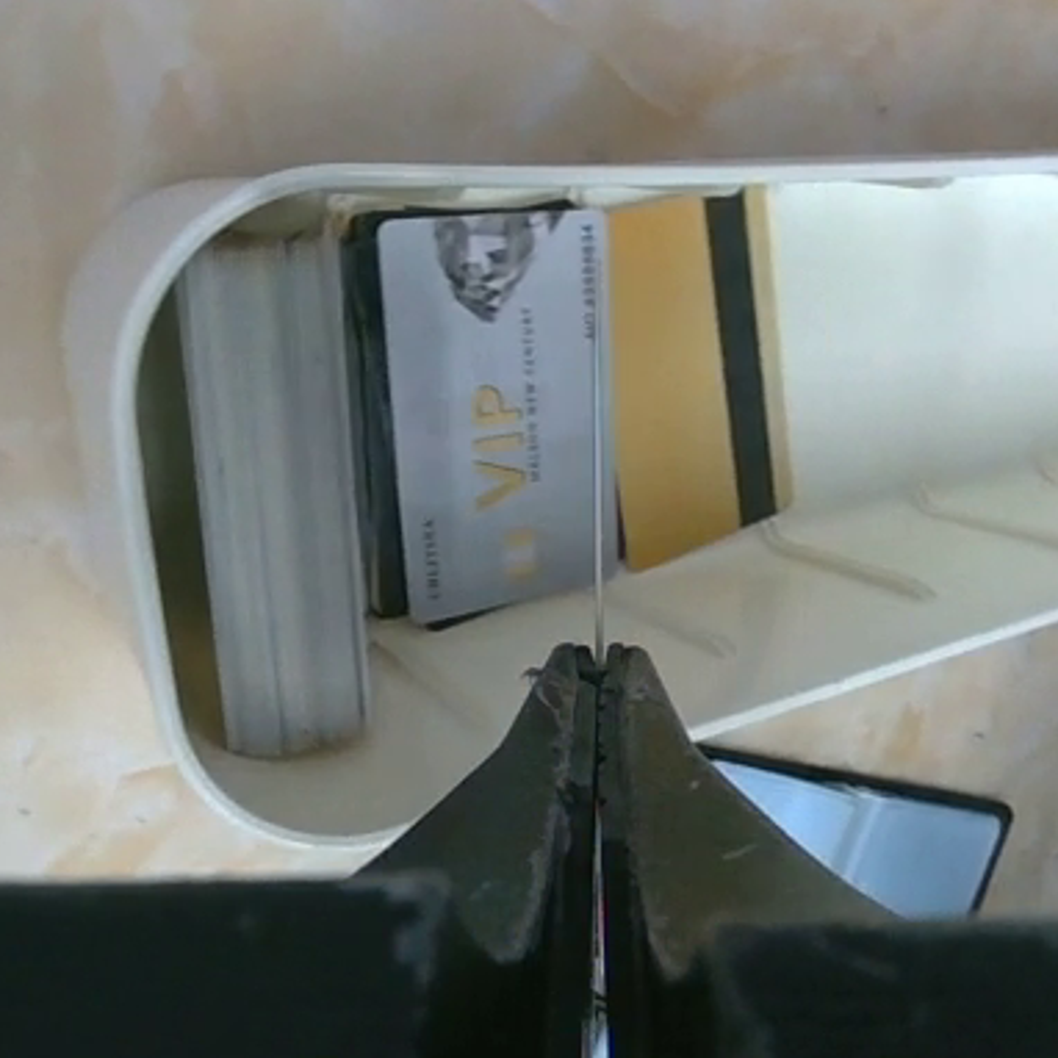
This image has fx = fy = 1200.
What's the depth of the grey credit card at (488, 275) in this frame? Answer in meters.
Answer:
0.252 meters
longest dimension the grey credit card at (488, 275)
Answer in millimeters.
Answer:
85 millimeters
